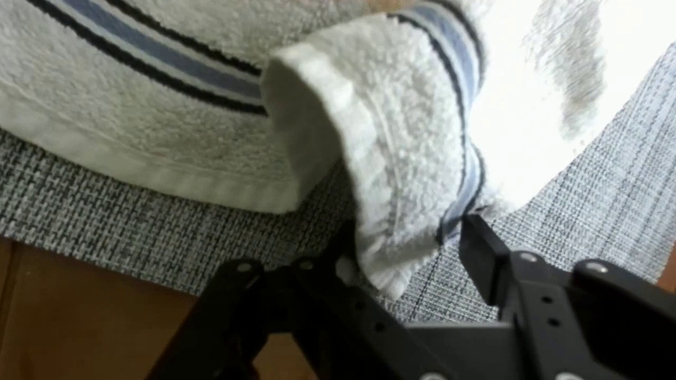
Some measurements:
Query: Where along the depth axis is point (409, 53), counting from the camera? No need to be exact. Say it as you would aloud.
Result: eleven centimetres
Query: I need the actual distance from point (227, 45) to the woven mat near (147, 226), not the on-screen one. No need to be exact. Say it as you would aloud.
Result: seven centimetres
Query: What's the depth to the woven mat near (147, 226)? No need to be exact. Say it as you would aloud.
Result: fourteen centimetres
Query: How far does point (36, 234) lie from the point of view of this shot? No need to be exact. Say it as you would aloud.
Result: thirteen centimetres
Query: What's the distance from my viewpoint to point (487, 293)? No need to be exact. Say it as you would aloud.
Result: fourteen centimetres
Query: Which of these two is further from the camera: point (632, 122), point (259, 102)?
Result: point (632, 122)
